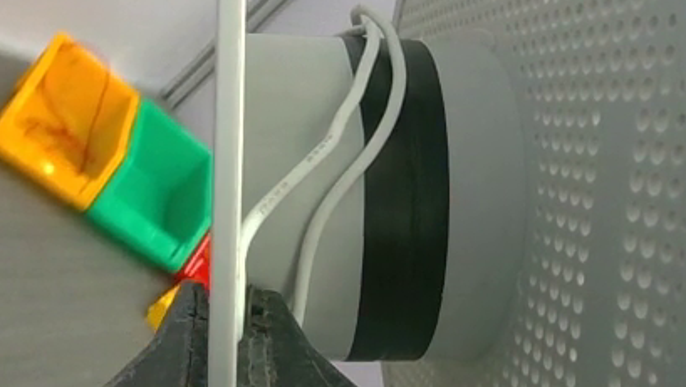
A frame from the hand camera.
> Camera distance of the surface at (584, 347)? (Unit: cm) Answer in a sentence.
The camera is separated from the surface at (584, 347) by 13.6cm.
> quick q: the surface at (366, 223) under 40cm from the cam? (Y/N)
Y
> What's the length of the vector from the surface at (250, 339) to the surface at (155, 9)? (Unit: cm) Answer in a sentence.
In the real scene, the surface at (250, 339) and the surface at (155, 9) are separated by 91.4cm, point to point.
